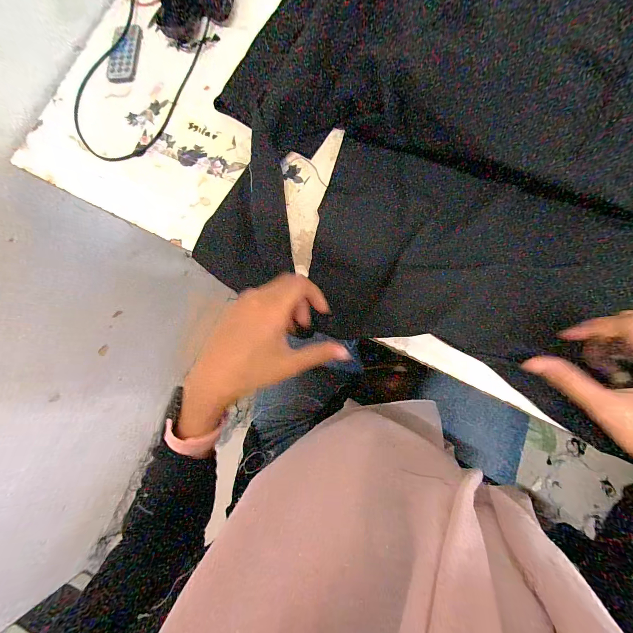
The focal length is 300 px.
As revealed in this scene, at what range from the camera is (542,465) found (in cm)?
92.9

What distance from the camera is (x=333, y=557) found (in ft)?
0.518

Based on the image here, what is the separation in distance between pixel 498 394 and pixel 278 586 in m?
0.264

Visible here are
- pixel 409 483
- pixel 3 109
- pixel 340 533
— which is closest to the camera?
pixel 340 533

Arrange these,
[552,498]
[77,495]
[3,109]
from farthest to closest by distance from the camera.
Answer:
[552,498] > [77,495] > [3,109]

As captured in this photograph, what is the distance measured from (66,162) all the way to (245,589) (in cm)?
51.8

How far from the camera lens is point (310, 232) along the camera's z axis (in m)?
0.361

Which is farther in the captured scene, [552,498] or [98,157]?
[552,498]

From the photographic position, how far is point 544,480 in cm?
91.7

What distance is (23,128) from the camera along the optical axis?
0.409 m

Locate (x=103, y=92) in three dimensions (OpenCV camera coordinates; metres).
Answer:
(-0.292, -0.307, 0.418)

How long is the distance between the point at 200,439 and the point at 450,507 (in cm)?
20.3

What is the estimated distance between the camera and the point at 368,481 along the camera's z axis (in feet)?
0.701

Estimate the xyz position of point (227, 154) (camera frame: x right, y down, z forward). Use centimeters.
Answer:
(-11.2, -20.4, 38.4)

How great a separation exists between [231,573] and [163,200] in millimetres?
396

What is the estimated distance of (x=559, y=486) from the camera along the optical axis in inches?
35.20

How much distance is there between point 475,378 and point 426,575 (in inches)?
7.72

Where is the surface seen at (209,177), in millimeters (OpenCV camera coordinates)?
(-136, -177, 389)

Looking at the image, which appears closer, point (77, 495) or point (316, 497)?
point (316, 497)

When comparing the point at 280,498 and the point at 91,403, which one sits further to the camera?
the point at 91,403

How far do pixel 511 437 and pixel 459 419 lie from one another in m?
0.072

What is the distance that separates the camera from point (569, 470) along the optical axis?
0.880 meters

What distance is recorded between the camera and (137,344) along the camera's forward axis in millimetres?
758
